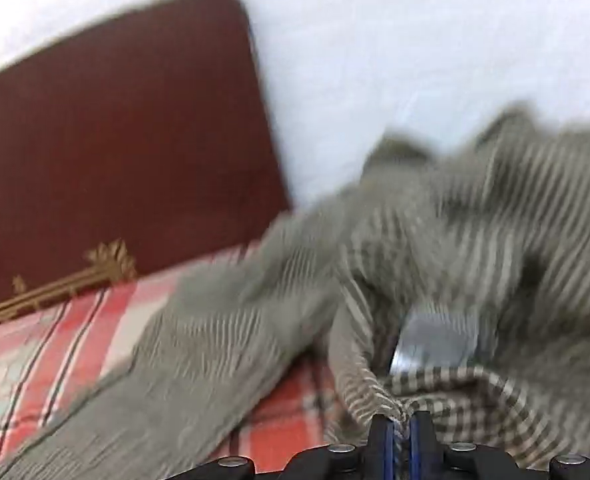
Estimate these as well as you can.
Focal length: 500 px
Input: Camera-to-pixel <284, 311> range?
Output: 27.0 cm
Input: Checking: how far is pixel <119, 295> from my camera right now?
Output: 42.1 cm
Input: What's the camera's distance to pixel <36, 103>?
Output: 40.4 cm
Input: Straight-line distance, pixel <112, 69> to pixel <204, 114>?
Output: 9.6 cm
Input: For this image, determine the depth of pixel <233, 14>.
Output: 38.9 cm
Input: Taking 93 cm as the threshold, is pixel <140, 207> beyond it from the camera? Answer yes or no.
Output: No
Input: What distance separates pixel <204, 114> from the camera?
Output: 41.8 cm
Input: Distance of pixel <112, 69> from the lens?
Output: 40.0 cm
